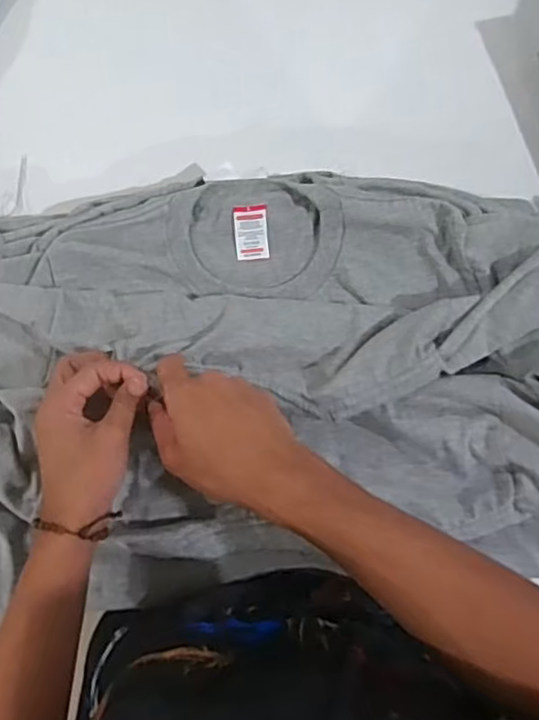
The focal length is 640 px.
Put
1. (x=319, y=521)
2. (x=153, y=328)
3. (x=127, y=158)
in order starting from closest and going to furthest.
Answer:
1. (x=319, y=521)
2. (x=153, y=328)
3. (x=127, y=158)

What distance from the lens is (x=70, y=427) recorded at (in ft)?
1.538

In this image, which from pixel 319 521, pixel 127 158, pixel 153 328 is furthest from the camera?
pixel 127 158

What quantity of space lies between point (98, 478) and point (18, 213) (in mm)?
276

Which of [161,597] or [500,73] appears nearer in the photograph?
[161,597]

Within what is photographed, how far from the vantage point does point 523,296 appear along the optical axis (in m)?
0.566

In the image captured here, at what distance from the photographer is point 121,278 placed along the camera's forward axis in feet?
1.881

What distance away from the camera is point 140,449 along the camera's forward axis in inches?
22.27

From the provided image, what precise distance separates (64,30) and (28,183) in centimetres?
17.4

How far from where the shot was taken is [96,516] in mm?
467

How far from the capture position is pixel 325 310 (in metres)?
0.574

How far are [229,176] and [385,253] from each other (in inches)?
6.26

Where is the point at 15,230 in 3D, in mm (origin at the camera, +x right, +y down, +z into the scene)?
(-233, -118, 555)

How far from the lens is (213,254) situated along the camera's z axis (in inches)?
23.03

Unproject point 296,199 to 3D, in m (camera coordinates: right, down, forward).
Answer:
(0.024, -0.151, 0.587)

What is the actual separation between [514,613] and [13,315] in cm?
41.6

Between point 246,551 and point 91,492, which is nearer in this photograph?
point 91,492

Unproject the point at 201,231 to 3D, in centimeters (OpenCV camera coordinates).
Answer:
(-6.4, -12.0, 58.0)

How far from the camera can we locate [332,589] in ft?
1.755

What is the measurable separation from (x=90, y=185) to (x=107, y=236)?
3.83 inches

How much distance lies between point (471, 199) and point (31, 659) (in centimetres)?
50.1

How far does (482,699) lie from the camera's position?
41.9 cm

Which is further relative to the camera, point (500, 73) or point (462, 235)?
point (500, 73)
